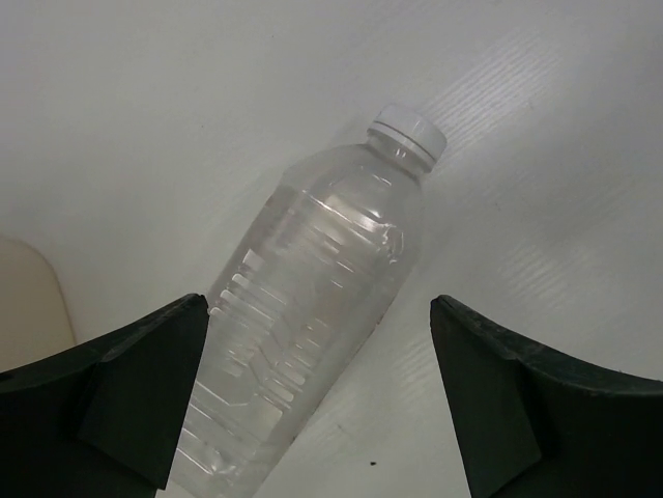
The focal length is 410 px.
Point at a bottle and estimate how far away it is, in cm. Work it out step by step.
Pixel: (314, 275)
Edges: (232, 256), (363, 342)
Apparent size = √((363 − 232)² + (342 − 256)²) = 157 px
True size ≈ 8.4 cm
Distance from the camera = focal length × true size ÷ apparent size = 410 × 8.4 ÷ 157 = 21.9 cm
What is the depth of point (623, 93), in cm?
24.6
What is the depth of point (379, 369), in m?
0.27
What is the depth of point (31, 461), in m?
0.06
